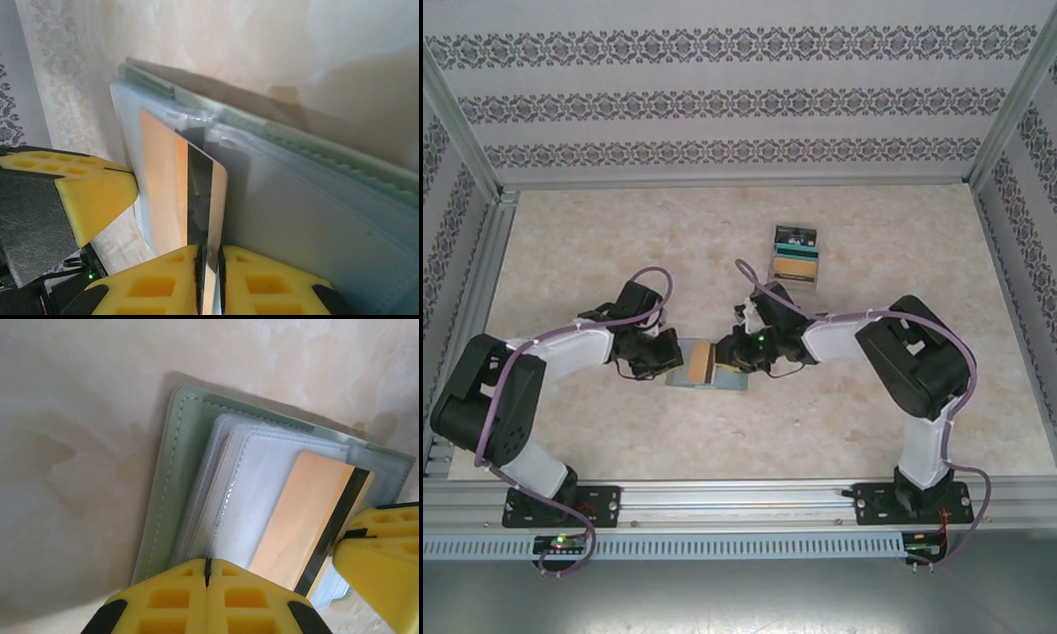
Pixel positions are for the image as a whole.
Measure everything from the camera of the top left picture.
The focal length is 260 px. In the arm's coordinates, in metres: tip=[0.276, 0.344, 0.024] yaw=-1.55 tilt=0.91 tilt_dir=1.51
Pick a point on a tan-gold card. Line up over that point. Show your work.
Tan-gold card: at (158, 178)
Spot straight below the gripper: (212, 257)
Gap right in the picture: about -0.040 m
Gap up in the picture: about 0.016 m
Picture right, in the arm's axes = (cos(yaw), sin(yaw)) = (cos(-1.55), sin(-1.55)) = (0.021, -1.000)
Picture up, in the arm's axes = (-sin(yaw), cos(yaw)) = (1.000, 0.021)
Move = gap right * picture right + gap up * picture up = -0.040 * (0.021, -1.000) + 0.016 * (1.000, 0.021) = (0.015, 0.040) m
Goal = tip + move = (0.276, 0.344) + (0.015, 0.040) = (0.291, 0.384) m
Length of the move = sqrt(0.015^2 + 0.040^2) = 0.043 m
Lined up already (within 0.02 m)? 0.043 >= 0.02, so no
